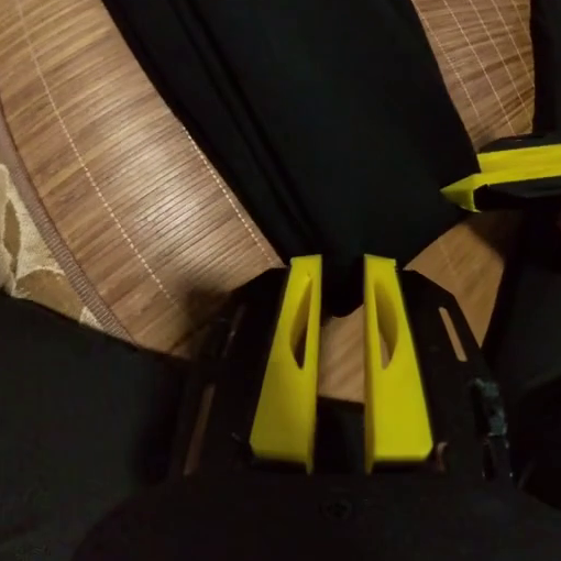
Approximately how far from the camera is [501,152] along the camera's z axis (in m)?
0.225

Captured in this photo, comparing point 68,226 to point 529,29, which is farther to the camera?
point 529,29

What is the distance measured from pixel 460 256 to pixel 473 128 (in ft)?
0.551

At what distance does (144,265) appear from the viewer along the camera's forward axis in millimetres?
228

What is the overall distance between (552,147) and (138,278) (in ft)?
1.230

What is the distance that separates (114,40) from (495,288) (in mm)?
507

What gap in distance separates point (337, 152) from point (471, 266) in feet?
0.753

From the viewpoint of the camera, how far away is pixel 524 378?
28.3 cm

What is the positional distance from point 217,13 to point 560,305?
0.459 metres

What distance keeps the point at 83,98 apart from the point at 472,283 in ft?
1.456

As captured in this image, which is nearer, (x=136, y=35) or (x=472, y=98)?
(x=136, y=35)

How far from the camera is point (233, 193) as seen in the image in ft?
0.789

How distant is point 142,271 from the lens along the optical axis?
22.8 cm

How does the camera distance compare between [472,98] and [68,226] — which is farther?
[472,98]

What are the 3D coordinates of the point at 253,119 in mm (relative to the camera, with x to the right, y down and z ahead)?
(-23, -116, 208)

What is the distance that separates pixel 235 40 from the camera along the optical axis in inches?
7.16

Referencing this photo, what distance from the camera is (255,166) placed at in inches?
8.79

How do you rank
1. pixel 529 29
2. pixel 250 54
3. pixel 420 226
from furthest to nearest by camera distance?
pixel 529 29
pixel 420 226
pixel 250 54

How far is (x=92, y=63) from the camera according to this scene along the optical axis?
0.645 feet

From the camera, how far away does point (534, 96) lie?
0.342m

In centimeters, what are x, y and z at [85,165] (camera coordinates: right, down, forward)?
(-15.4, -8.4, 20.8)

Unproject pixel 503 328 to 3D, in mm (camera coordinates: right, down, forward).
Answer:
(288, 67, 335)

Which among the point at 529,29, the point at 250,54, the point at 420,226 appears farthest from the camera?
the point at 529,29
